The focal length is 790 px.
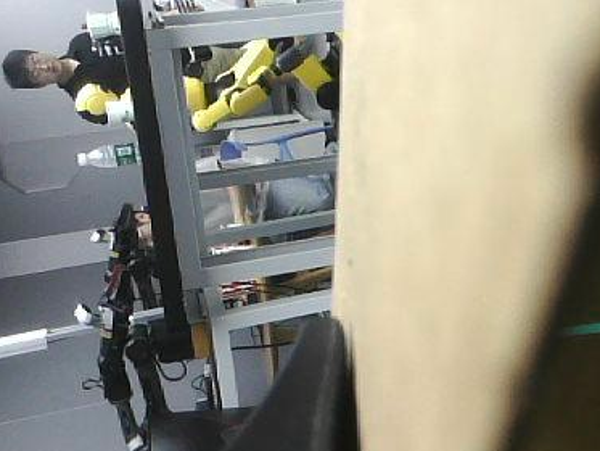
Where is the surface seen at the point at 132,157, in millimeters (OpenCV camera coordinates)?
(-483, -200, 2336)

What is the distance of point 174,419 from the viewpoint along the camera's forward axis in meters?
1.995

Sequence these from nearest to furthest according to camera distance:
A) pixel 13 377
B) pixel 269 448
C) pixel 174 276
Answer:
pixel 269 448, pixel 174 276, pixel 13 377

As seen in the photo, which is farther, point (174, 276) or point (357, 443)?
point (174, 276)

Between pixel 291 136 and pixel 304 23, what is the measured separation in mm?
2550

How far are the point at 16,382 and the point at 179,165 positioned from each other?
9.267 feet

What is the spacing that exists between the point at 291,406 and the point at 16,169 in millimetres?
5471

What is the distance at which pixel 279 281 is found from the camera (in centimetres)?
220.6

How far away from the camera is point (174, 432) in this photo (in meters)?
1.936

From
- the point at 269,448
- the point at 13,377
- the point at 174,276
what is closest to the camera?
the point at 269,448

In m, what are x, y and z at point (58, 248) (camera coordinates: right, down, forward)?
(-1.587, 0.146, 5.423)

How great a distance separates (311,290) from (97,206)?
3.489 metres

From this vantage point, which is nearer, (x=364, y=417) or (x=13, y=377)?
(x=364, y=417)

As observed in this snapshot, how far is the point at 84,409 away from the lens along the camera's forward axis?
398.9 centimetres

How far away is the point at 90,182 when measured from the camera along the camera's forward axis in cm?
533.8

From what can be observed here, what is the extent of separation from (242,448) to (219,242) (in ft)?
7.496

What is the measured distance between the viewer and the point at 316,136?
4419mm

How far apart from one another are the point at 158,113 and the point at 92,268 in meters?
3.858

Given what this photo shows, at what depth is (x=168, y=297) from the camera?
194.5 centimetres

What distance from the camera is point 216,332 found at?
2.058 meters

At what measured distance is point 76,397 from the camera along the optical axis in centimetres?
408.6

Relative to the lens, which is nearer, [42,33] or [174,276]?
[174,276]

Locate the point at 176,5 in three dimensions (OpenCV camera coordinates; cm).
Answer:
(-62.3, -110.9, 399.1)
